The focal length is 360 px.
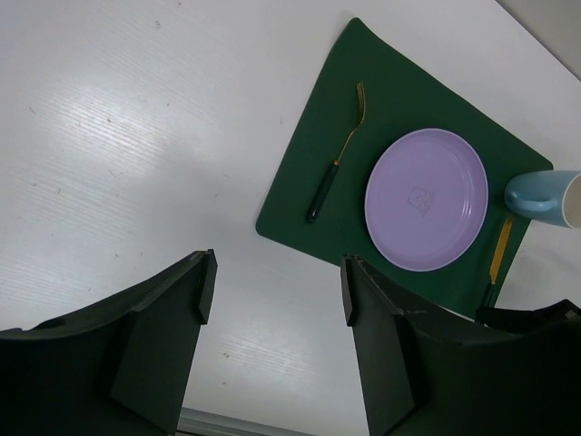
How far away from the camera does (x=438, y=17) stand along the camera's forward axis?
0.481 m

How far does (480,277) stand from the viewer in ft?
1.927

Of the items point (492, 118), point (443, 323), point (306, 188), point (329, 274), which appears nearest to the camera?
point (443, 323)

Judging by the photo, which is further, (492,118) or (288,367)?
(492,118)

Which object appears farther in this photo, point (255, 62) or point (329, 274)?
point (329, 274)

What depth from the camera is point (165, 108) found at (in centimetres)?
39.6

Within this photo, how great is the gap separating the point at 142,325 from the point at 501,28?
0.631 m

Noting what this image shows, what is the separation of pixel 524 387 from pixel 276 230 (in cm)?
42.3

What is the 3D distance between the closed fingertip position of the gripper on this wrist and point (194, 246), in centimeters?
30.4

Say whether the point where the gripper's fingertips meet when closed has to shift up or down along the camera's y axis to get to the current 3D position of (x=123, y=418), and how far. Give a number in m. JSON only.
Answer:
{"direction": "down", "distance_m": 0.027}

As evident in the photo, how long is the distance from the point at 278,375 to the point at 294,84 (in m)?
0.391

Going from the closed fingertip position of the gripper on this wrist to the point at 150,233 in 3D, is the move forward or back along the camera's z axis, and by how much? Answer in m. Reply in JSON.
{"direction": "forward", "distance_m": 0.264}

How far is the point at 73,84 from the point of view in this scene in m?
0.365

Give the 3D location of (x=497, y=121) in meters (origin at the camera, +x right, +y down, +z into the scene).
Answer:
(0.317, -0.154, 0.543)

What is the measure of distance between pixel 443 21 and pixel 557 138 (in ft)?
0.965

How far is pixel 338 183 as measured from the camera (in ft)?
1.566

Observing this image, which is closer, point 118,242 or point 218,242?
point 118,242

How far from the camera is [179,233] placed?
1.391ft

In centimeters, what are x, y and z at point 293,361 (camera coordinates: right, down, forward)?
(0.4, 19.9, 50.4)

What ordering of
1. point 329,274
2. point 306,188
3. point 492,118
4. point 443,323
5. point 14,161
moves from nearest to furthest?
point 443,323, point 14,161, point 306,188, point 329,274, point 492,118

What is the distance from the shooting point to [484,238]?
22.67 inches

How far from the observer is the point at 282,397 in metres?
0.509

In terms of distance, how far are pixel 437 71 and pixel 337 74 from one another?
154 millimetres

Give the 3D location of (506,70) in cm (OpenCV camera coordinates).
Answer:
(32.5, -22.7, 53.1)

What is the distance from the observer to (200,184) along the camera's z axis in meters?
0.422

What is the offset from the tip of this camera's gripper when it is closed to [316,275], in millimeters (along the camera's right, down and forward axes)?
(42, 58, 342)

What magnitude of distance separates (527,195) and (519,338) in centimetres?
58.6
